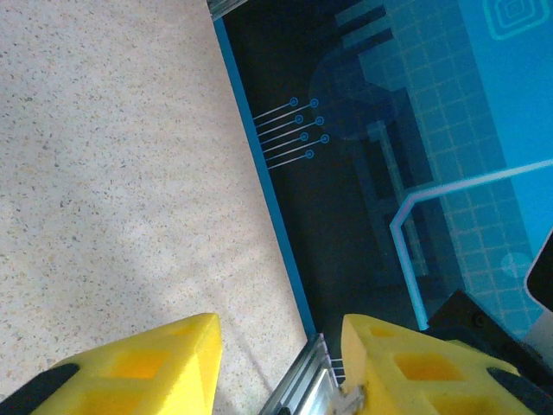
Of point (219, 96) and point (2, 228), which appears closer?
point (2, 228)

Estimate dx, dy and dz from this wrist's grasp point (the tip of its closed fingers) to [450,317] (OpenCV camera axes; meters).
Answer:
(0.077, 0.016, 0.058)

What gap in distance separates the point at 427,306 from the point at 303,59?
53.2 centimetres

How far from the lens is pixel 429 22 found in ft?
1.868

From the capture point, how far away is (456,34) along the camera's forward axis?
1.820ft

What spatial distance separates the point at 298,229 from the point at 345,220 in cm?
10.1

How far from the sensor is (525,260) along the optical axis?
555mm

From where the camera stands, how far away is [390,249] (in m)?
0.640

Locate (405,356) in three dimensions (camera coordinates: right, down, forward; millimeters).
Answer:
(27, 31, 69)

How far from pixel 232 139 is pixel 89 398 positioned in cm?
56.9

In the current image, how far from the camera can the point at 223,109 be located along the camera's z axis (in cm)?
59.9

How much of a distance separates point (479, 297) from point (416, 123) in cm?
32.9

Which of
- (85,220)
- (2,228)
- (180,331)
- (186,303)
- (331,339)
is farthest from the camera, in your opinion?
(331,339)

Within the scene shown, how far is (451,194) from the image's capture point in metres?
0.588

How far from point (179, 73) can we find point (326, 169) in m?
0.323

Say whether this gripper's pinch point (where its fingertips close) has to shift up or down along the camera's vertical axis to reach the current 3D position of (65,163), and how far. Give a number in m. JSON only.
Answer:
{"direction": "up", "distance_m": 0.074}

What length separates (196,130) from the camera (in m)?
0.509

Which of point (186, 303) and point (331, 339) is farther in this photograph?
point (331, 339)

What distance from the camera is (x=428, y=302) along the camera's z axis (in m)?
0.625

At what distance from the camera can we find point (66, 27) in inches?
13.75

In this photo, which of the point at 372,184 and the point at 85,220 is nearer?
the point at 85,220

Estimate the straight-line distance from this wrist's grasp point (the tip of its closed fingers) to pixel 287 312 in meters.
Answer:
0.539

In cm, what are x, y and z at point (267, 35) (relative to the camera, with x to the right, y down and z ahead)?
(-1.9, -35.5, 69.0)

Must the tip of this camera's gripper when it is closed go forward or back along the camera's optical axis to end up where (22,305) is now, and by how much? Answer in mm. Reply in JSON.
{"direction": "forward", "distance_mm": 156}

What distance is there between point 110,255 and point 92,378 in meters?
0.296

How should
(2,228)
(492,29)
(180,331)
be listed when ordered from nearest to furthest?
(180,331)
(2,228)
(492,29)

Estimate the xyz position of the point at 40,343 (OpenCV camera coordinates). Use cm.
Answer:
(-17.9, 10.4, 25.2)
